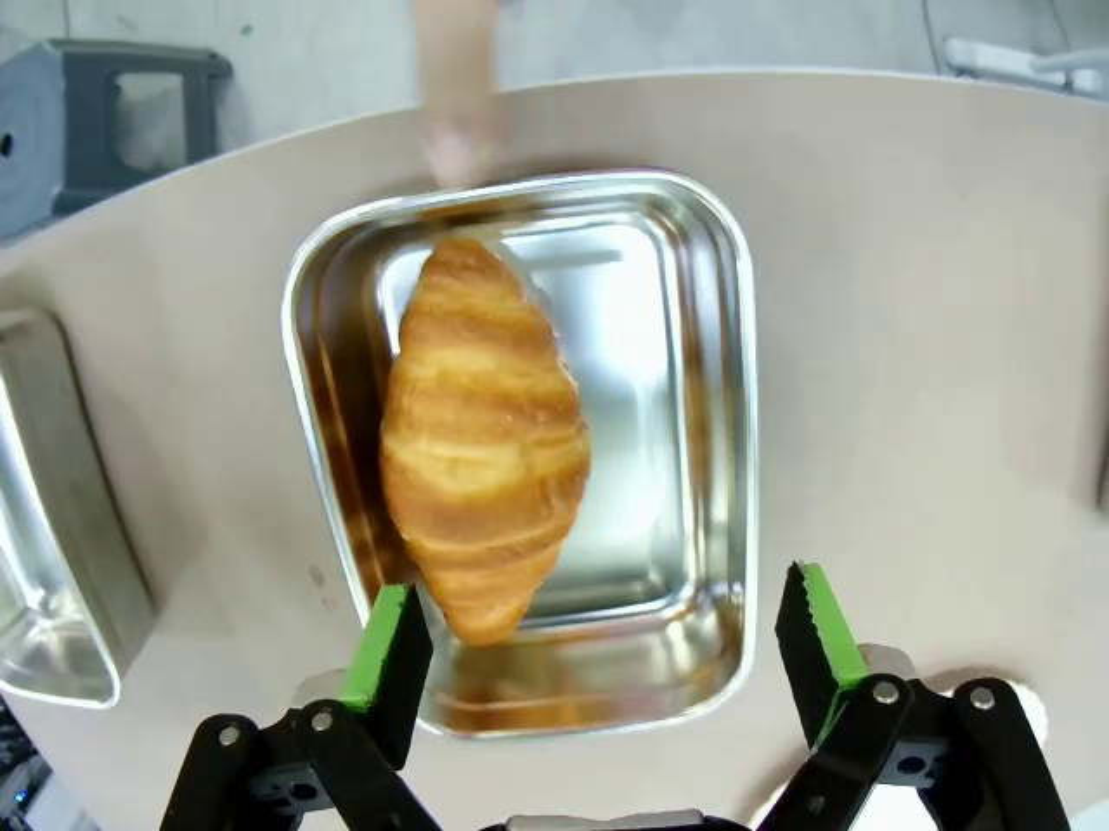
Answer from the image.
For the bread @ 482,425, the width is 0.067m.
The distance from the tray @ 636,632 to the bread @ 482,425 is 0.120m.
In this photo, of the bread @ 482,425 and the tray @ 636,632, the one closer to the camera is the bread.
